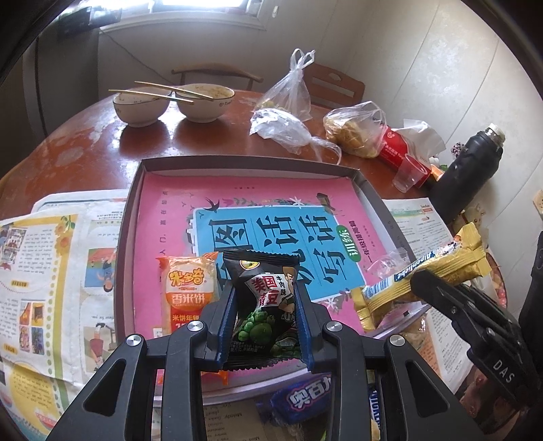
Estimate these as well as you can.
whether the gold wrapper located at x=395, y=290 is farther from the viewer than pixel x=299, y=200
No

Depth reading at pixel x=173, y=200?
0.203 meters

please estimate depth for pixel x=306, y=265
0.203 meters

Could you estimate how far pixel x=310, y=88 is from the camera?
0.933 meters

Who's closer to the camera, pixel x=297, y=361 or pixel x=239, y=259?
Pixel x=239, y=259

